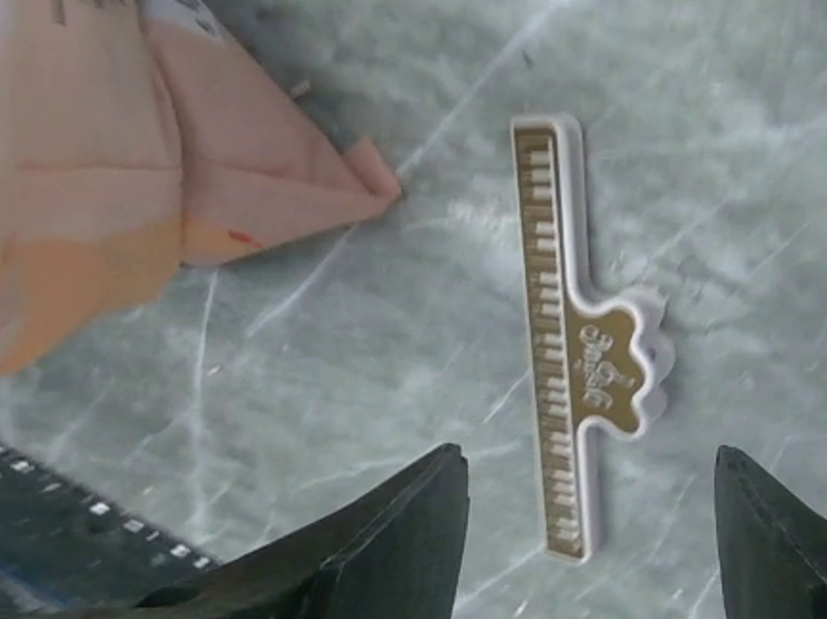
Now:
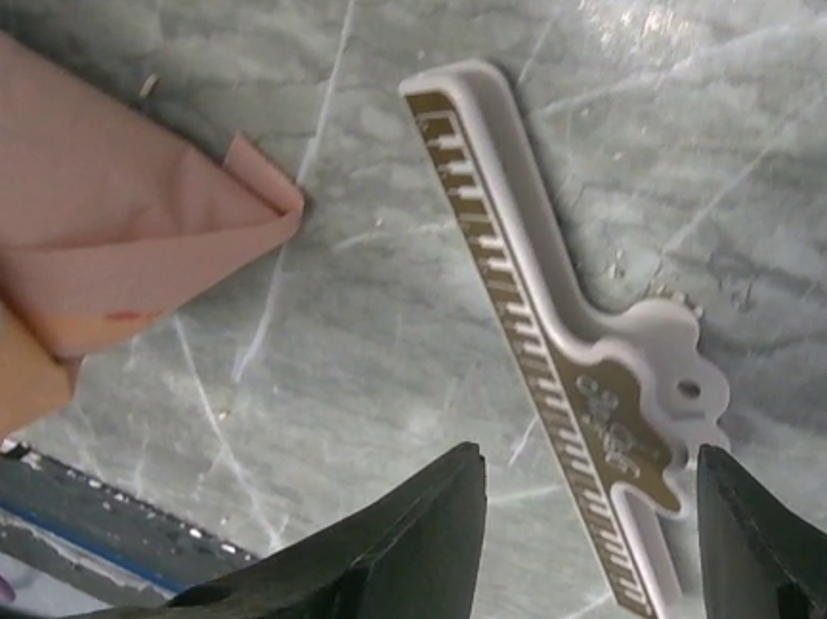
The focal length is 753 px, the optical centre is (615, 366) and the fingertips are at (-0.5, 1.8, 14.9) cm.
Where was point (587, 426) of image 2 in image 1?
[577, 370]
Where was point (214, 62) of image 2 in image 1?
[366, 83]
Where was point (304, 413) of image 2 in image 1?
[303, 371]
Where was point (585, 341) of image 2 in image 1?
[595, 302]
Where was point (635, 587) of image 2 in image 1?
[571, 523]
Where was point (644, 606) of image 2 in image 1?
[573, 543]
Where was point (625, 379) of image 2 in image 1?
[625, 323]
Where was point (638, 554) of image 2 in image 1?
[585, 489]
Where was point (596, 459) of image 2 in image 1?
[575, 399]
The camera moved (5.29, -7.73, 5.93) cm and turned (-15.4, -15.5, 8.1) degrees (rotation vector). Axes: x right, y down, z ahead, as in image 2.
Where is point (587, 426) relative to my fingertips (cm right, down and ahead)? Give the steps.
In image 1: (577, 370)
Lens distortion: small
Corrected for the turn = (577, 370) rotated by (15.4, 15.5, -8.1) degrees = (772, 151)
Disparity in y = 151 − 426 = -275 px
Pixels from centre = 151 − 366 = -215 px
Depth = (focal length × move down − pixels from centre × move ahead) ÷ disparity = (753 × (-7.73) − (-215) × 5.93) ÷ (-275) = (-5820.69 − (-1274.95)) ÷ (-275) = -4545.74 ÷ (-275) = 16.5 cm
Right of the camera = (x − centre x) × depth ÷ focal length = (587 − 615) × 16.5 ÷ 753 = -0.6 cm
Down from the camera = (y − centre y) × depth ÷ focal length = (426 − 366) × 16.5 ÷ 753 = 1.3 cm
From the fingertips = (right, down, depth) − fingertips = (-0.6, 1.3, 16.5) − (-0.5, 1.8, 14.9) = (-0.1, -0.5, 1.6) cm
Between the fingers? maybe
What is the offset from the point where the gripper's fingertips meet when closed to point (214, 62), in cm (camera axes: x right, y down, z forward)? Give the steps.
In image 1: (366, 83)
Lens distortion: small
Corrected for the turn = (366, 83) rotated by (15.4, 15.5, -8.1) degrees = (505, -124)
Disparity in x = 505 − 214 = 291 px
Pixels from centre = 505 − 615 = -110 px
Depth = (focal length × move right − pixels from centre × move ahead) ÷ disparity = (753 × 5.29 − (-110) × 5.93) ÷ 291 = (3983.37 − (-652.3)) ÷ 291 = 4635.67 ÷ 291 = 15.9 cm
Right of the camera ≈ -8.6 cm
Down from the camera ≈ -6.5 cm
From the fingertips = (right, down, depth) − fingertips = (-8.6, -6.5, 15.9) − (-0.5, 1.8, 14.9) = (-8.1, -8.3, 1.0) cm
Between the fingers? no
